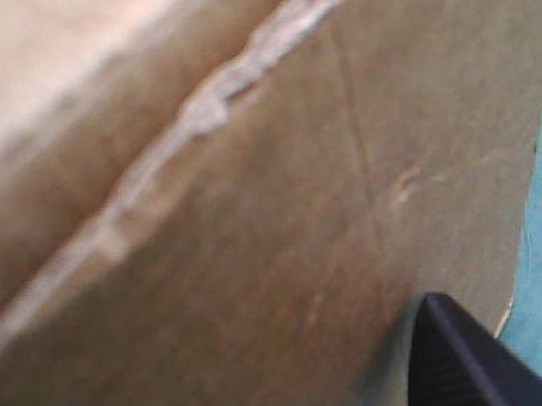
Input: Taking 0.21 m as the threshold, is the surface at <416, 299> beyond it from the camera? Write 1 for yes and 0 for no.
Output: 0
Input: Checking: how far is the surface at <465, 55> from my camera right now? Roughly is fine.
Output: ~0.09 m
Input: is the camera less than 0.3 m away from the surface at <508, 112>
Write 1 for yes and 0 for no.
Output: 1
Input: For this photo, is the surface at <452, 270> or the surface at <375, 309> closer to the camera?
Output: the surface at <375, 309>
